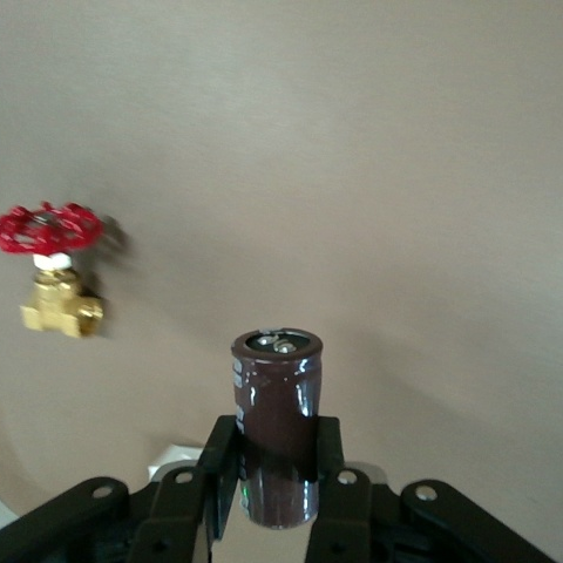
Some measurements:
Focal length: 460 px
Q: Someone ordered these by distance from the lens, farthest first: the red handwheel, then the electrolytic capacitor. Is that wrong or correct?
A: correct
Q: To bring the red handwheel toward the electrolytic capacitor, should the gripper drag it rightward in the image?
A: yes
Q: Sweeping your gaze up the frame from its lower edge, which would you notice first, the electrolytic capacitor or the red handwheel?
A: the electrolytic capacitor
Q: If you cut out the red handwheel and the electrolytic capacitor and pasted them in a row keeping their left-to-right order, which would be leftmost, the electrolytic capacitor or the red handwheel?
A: the red handwheel
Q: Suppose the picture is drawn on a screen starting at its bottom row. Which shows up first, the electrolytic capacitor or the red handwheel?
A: the electrolytic capacitor
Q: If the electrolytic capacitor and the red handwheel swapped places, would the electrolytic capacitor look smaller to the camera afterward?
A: yes
